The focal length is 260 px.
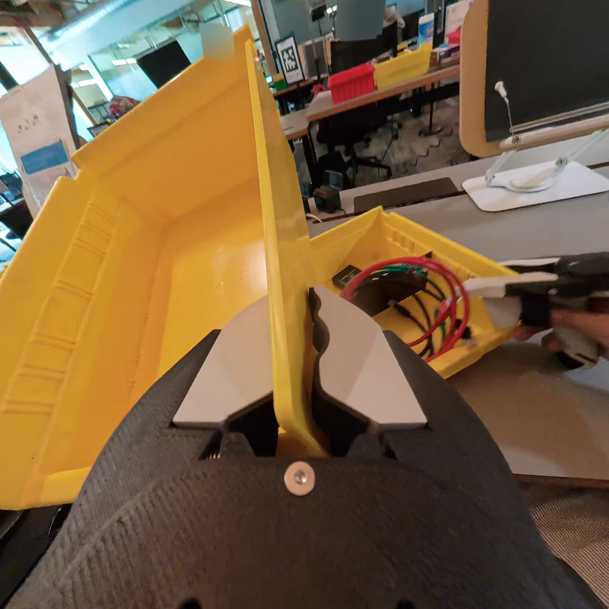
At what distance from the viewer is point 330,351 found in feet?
0.278

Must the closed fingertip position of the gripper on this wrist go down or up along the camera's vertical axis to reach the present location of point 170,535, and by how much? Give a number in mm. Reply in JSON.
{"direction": "down", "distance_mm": 48}

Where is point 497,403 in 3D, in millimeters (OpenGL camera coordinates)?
(225, -116, -298)

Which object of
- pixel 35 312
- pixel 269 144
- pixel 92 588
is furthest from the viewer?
pixel 35 312

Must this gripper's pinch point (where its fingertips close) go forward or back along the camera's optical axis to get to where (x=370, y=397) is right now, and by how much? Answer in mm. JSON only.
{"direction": "back", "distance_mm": 74}

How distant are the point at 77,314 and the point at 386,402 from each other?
0.836 feet

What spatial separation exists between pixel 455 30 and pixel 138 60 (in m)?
1.919

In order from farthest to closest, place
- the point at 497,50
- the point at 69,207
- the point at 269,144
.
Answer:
the point at 497,50 > the point at 69,207 > the point at 269,144

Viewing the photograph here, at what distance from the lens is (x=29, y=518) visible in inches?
17.36

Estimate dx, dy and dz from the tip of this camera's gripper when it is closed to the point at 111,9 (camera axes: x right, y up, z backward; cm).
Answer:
(-366.0, 558.7, -471.1)

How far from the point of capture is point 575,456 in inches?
9.80

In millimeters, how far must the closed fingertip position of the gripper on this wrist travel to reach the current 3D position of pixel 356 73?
1887

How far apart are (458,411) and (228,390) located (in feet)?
0.203

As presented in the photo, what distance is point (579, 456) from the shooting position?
248 mm

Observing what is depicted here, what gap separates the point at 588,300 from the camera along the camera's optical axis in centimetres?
24.3

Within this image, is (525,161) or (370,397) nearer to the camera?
(370,397)

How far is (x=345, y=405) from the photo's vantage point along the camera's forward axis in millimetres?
68

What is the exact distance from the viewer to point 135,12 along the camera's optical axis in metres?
4.886

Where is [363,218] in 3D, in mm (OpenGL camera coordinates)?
(108, 158, -468)

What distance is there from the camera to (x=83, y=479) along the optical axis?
0.497 feet

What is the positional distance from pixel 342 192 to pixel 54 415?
0.823 m

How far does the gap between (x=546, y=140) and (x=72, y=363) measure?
28.09 inches

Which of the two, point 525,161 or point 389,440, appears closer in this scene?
point 389,440

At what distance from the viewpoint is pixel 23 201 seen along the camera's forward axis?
2914mm

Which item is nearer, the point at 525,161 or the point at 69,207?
the point at 69,207

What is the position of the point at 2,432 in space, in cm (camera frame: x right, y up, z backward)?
(-18.6, -7.9, -15.7)

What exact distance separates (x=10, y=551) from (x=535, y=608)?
2.511 ft
